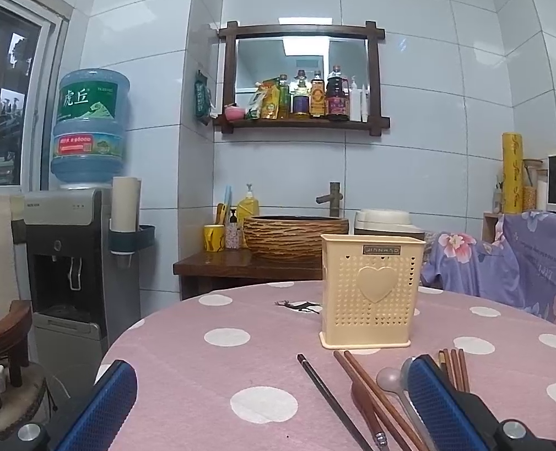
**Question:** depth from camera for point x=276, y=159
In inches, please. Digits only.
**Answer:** 59

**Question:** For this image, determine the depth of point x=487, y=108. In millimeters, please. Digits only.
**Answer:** 1374

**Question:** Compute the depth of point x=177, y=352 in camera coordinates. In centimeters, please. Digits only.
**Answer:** 42

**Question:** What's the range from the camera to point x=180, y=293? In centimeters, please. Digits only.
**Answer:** 116

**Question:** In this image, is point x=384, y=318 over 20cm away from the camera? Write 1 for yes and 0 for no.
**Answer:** 1

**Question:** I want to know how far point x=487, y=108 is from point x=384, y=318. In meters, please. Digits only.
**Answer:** 1.48

